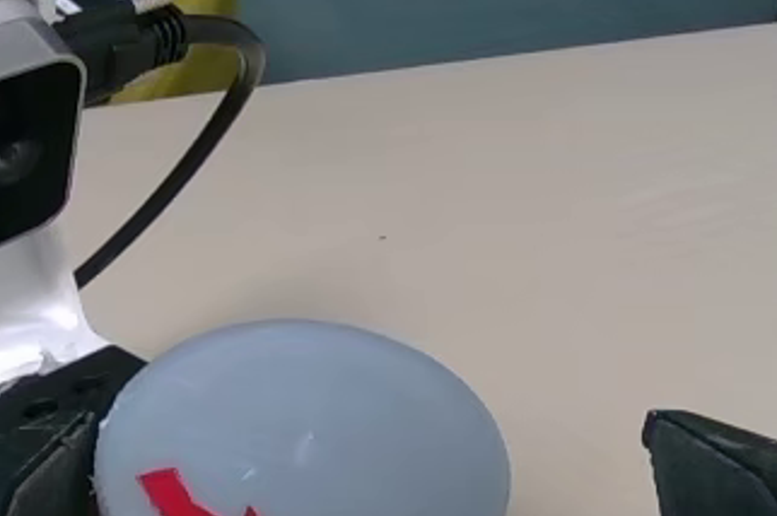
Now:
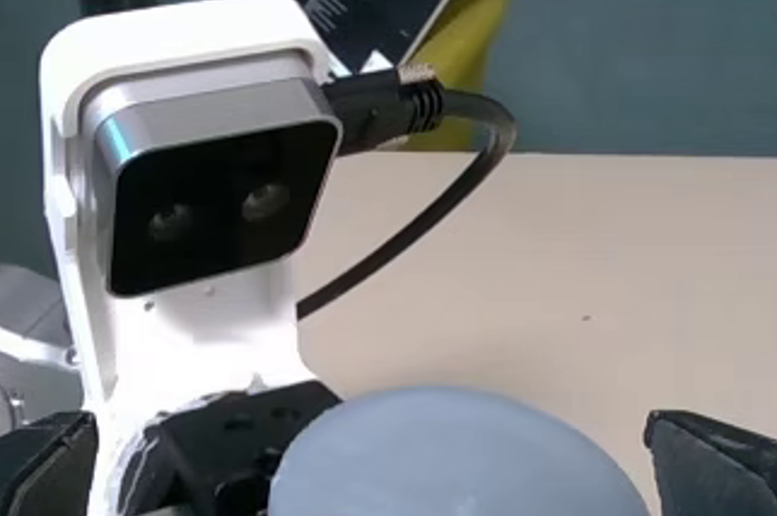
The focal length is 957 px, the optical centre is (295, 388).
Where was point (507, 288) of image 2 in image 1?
[299, 220]
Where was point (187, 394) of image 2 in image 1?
out of view
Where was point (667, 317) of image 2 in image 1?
[457, 223]
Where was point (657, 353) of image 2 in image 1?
[454, 260]
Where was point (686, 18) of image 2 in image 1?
out of view
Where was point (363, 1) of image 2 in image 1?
out of view
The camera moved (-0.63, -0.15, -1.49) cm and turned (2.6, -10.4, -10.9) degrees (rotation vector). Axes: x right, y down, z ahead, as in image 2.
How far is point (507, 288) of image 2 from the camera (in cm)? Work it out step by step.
Same point in image 1: (299, 220)
Lens distortion: small
Corrected for the turn = (299, 220) rotated by (-2.6, 10.4, 10.9) degrees = (501, 282)
Parallax in x = 501 - 507 = -6 px, too small to triangulate
Estimated depth ≈ 49.7 cm
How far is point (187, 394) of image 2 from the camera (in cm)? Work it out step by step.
Same point in image 1: out of view, so can't triangulate
Estimated depth ≈ 21.0 cm
